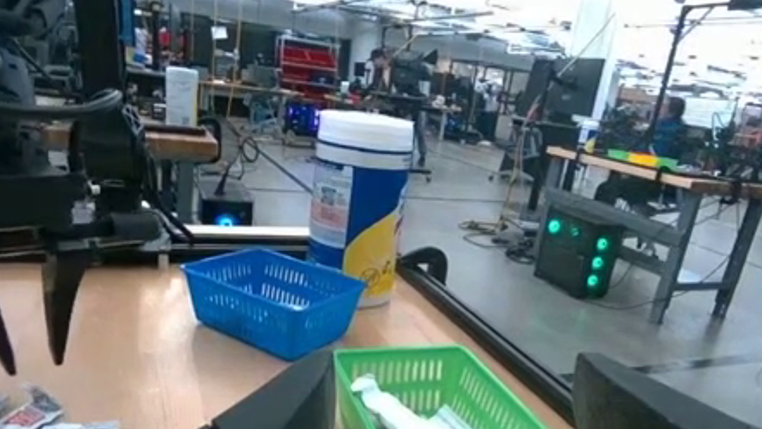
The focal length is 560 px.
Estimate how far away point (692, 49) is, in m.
3.610
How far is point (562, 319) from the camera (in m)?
2.728
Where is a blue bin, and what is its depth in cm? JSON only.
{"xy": [292, 322], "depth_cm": 51.1}
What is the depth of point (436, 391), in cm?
45.6
